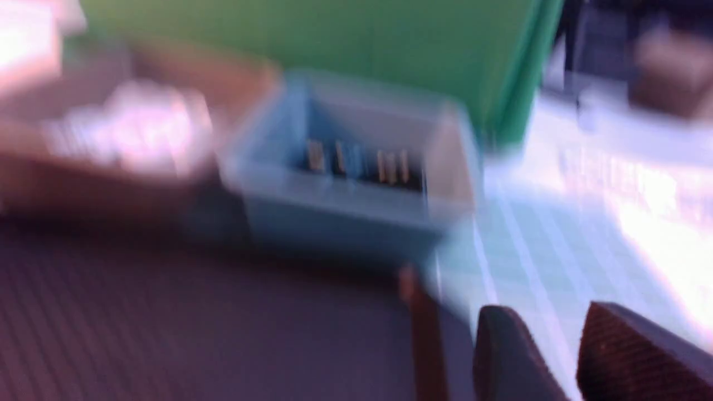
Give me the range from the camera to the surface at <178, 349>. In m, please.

0.30 meters

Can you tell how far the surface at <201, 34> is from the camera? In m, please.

0.62 meters

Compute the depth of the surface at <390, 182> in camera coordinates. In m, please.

0.50 meters

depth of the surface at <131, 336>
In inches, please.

12 inches

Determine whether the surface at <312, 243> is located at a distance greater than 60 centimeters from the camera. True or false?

False

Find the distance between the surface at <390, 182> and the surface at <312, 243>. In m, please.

0.14 meters

